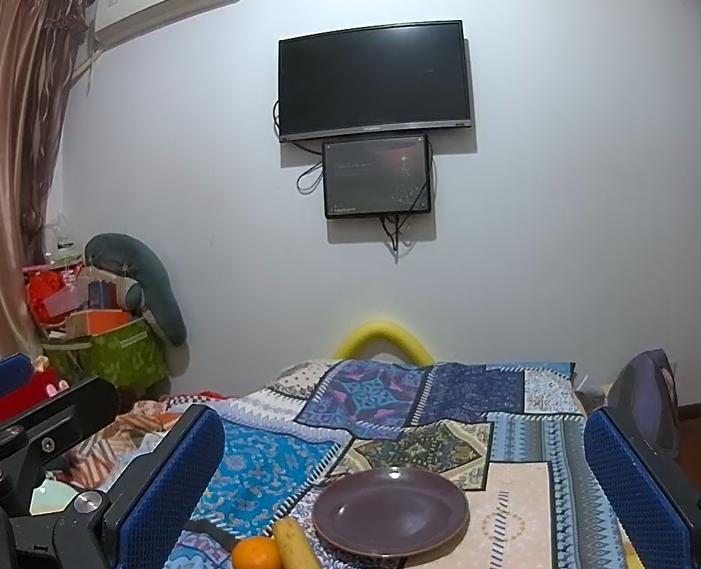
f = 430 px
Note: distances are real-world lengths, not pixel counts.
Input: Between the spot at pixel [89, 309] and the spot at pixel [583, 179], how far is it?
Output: 2.00 m
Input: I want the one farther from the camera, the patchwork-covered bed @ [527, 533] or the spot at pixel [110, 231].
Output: the spot at pixel [110, 231]
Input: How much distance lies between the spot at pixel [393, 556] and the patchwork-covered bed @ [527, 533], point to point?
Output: 0.16 m
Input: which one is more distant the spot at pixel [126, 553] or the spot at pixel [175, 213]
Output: the spot at pixel [175, 213]
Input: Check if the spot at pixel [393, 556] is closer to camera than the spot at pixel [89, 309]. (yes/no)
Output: yes
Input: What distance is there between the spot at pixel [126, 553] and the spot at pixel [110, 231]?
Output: 2.14 m
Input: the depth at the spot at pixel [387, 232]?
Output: 1.59 m
